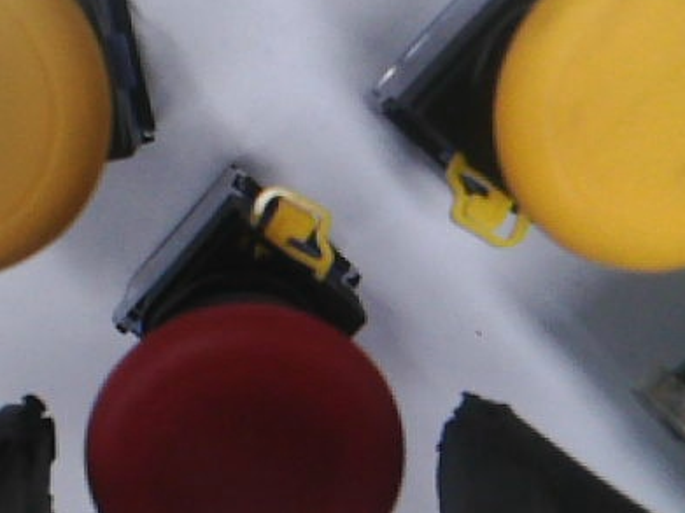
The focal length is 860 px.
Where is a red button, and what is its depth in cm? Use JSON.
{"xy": [244, 433], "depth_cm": 10.0}
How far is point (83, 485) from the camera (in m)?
0.183
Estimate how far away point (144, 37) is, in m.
0.161
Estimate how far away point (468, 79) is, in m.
0.129
